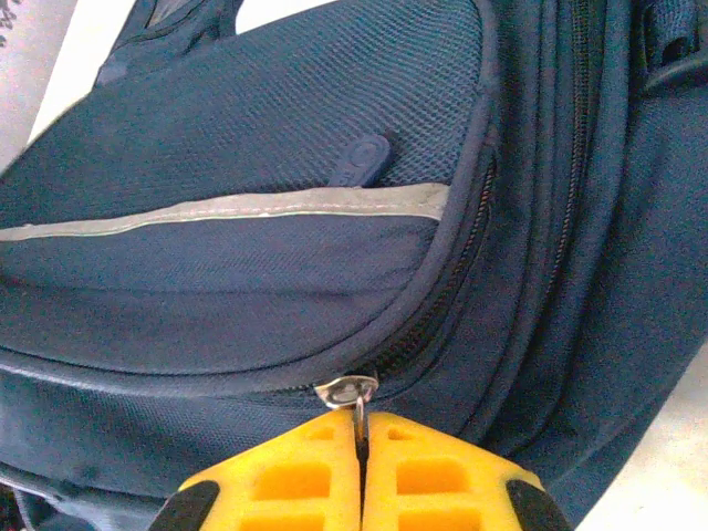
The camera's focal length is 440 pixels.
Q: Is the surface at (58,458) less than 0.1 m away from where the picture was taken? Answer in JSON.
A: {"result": false}
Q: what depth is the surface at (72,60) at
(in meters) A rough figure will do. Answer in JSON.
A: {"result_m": 0.52}
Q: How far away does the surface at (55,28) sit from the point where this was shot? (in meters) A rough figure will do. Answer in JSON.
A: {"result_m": 0.59}
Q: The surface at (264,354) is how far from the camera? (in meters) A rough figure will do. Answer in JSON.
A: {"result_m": 0.09}
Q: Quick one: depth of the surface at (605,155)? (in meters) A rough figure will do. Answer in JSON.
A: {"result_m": 0.13}
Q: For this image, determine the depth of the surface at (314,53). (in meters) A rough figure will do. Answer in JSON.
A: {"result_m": 0.15}
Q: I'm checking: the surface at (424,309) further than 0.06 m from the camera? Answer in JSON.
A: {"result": true}
